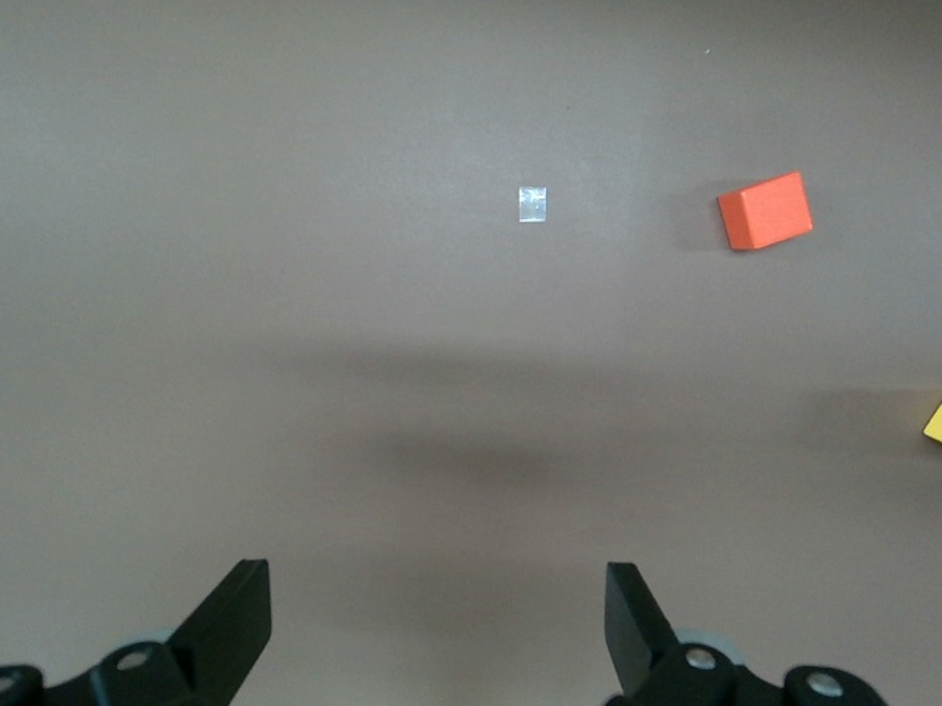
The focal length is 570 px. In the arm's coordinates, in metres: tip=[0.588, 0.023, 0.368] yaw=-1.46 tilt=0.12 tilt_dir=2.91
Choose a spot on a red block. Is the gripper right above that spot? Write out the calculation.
Red block: pixel (767, 214)
Going straight down, the gripper lands at: (481, 345)
Offset right in the image ≈ 0.234 m
Offset up in the image ≈ 0.113 m
Image right, in the arm's axes = (cos(yaw), sin(yaw)) = (cos(-1.46), sin(-1.46)) = (0.111, -0.994)
Image up, in the arm's axes = (-sin(yaw), cos(yaw)) = (0.994, 0.111)
Move = offset right × image right + offset up × image up = 0.234 × (0.111, -0.994) + 0.113 × (0.994, 0.111) = (0.138, -0.220) m
Goal = tip + move = (0.588, 0.023) + (0.138, -0.220) = (0.726, -0.197) m
Length of the move = √(0.138² + (-0.220)²) = 0.260 m
Lined up (within 0.02 m)? 0.260 ≥ 0.02, so no
